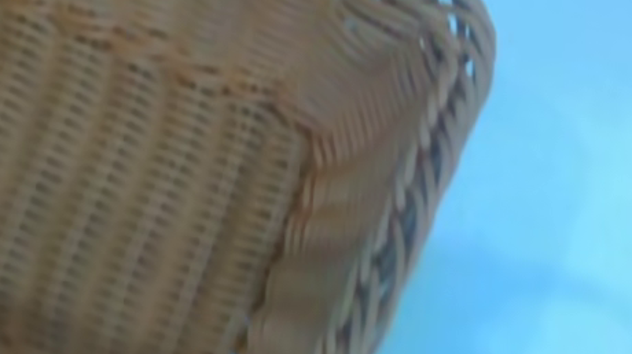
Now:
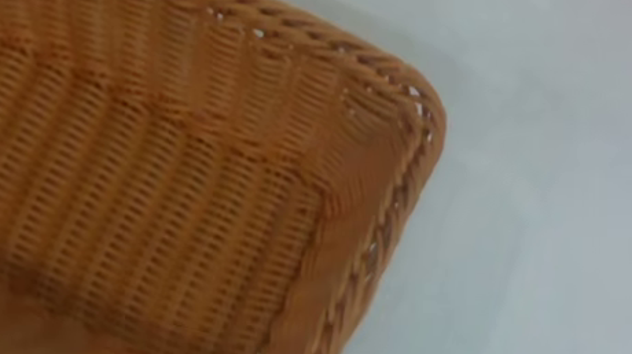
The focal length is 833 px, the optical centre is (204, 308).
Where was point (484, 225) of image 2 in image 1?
[526, 164]
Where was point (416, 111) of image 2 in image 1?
[449, 28]
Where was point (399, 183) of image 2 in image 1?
[426, 143]
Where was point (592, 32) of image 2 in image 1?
out of view
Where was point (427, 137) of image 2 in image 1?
[467, 68]
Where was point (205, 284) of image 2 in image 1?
[154, 273]
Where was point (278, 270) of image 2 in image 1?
[253, 249]
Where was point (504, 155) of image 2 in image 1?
[552, 64]
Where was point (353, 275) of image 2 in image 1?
[361, 287]
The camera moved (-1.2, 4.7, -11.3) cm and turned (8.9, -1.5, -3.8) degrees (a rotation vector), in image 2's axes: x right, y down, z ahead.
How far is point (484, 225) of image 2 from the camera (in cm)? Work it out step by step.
In image 1: (526, 164)
Lens distortion: small
Without the rotation = (526, 164) rotated by (-8.9, 1.5, 3.8) degrees = (552, 316)
Disparity in y = 316 - 225 = 91 px
Pixels from centre = 316 - 308 = 8 px
Depth = (focal length * move down - pixels from centre * move ahead) / disparity = (833 * 4.7 - 8 * (-11.3)) / 91 = (3915.1 - (-90.4)) / 91 = 4005.5 / 91 = 44.0 cm
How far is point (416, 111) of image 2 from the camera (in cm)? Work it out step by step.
In image 1: (449, 28)
Lens distortion: small
Without the rotation = (449, 28) rotated by (-8.9, 1.5, 3.8) degrees = (477, 181)
Disparity in y = 181 - 111 = 70 px
Pixels from centre = 181 - 308 = -127 px
Depth = (focal length * move down - pixels from centre * move ahead) / disparity = (833 * 4.7 - (-127) * (-11.3)) / 70 = (3915.1 - 1435.1) / 70 = 2480 / 70 = 35.4 cm
